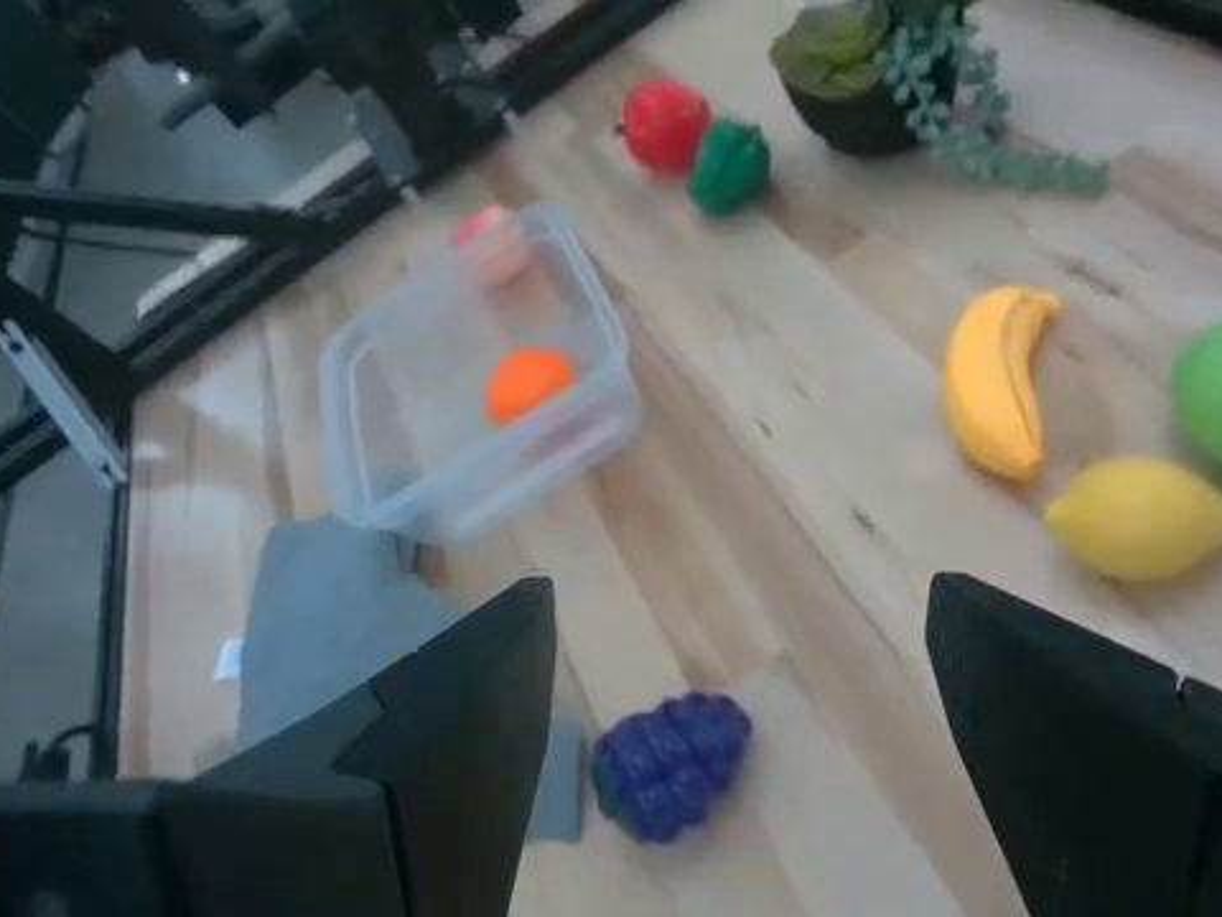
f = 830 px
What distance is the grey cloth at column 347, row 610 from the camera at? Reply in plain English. About 42.1cm from the camera.
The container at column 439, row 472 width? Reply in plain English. 17.2cm, roughly.
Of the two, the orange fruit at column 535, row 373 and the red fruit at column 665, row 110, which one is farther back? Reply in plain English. Probably the red fruit.
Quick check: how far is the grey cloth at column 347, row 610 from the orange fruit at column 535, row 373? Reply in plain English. They're about 15.6cm apart.
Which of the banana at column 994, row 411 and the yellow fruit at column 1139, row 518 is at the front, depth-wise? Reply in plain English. The yellow fruit sits closer.
